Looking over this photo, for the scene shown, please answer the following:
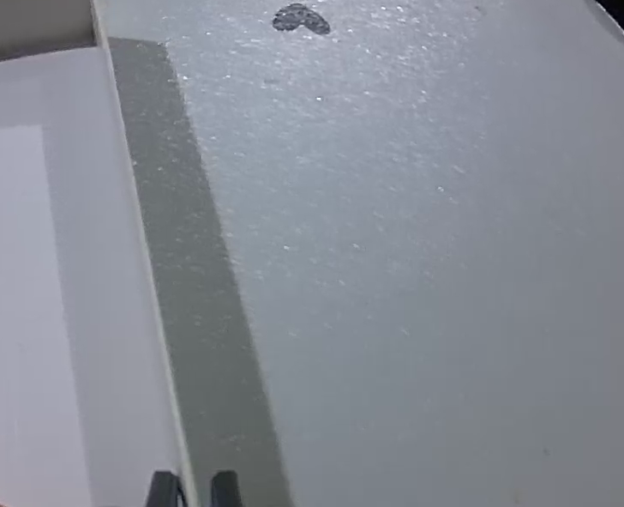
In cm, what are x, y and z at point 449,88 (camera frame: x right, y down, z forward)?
(6.7, -7.9, 29.4)

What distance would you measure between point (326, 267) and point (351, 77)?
105 mm

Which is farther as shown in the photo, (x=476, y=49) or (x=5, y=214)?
(x=476, y=49)

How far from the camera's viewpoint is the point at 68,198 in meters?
0.228

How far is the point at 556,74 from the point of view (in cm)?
31.7

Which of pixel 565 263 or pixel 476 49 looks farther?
pixel 476 49

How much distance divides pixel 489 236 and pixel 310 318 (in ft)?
0.274

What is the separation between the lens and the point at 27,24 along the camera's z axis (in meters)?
0.260

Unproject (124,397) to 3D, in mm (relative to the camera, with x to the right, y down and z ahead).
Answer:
(-58, 45, 190)

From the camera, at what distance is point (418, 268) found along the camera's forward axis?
234 mm

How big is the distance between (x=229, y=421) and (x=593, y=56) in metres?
0.294

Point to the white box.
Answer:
(128, 215)

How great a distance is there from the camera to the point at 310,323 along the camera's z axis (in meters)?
0.215

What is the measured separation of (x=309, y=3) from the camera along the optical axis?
1.035 feet

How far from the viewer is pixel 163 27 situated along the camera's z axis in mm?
292

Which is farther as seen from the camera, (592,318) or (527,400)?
(592,318)

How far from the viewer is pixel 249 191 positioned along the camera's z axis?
242 mm
